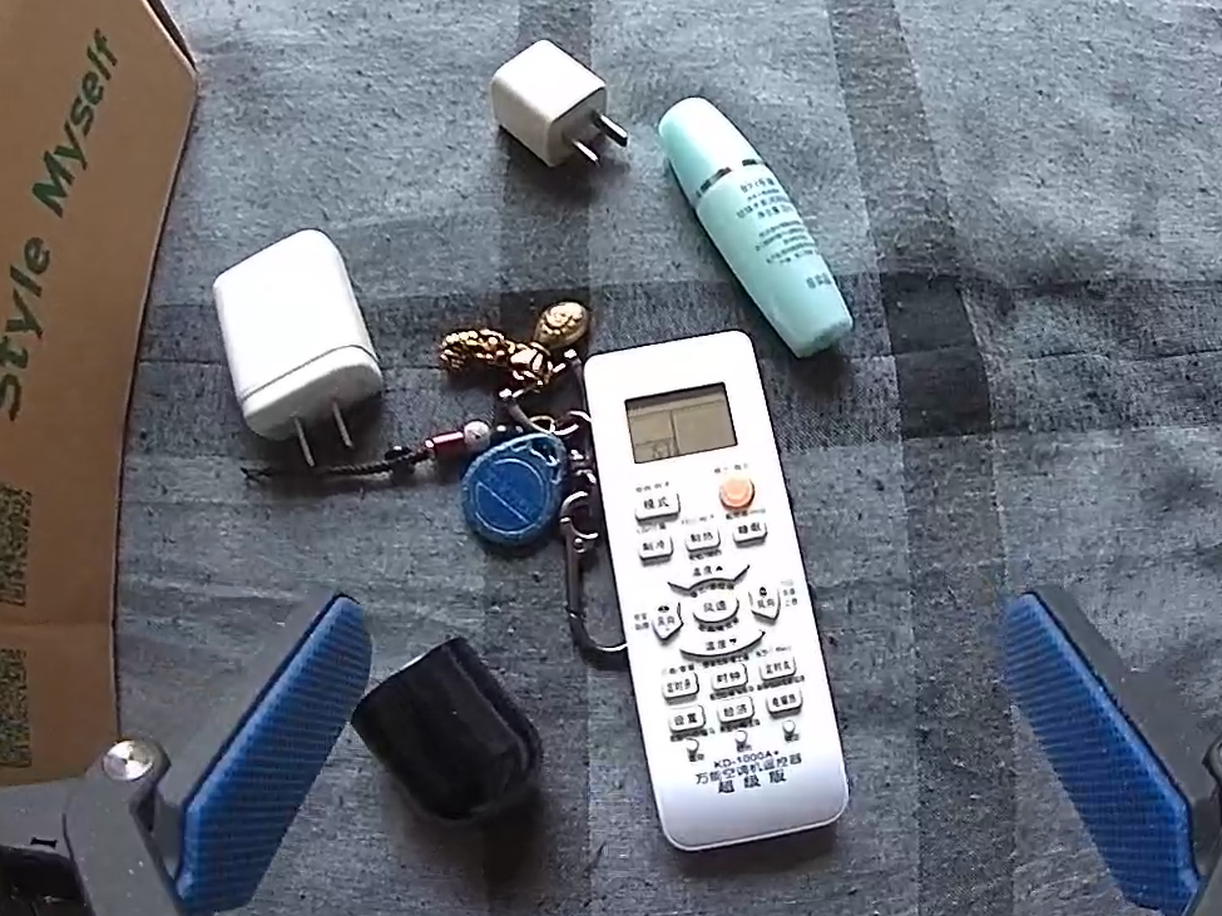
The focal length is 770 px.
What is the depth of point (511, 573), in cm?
20.0
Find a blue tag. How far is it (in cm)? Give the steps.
Location: (514, 488)
Edges: (514, 439), (514, 548)
Apparent size = 548 − 439 = 109 px
Actual size ≈ 2.9 cm
Distance = focal length × actual size / apparent size = 770 × 2.9 / 109 = 20.5 cm
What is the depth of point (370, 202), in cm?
23.5
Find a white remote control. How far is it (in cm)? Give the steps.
Location: (730, 681)
Edges: (620, 608), (803, 571)
Apparent size = √((803 − 620)² + (608 − 571)²) = 187 px
Actual size ≈ 4.7 cm
Distance = focal length × actual size / apparent size = 770 × 4.7 / 187 = 19.4 cm
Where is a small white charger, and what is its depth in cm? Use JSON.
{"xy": [291, 323], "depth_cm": 19.9}
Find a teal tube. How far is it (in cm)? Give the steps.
Location: (722, 177)
Edges: (716, 248), (791, 202)
Apparent size = √((791 − 716)² + (248 − 202)²) = 88 px
Actual size ≈ 2.5 cm
Distance = focal length × actual size / apparent size = 770 × 2.5 / 88 = 21.9 cm
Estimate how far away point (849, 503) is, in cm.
20.6
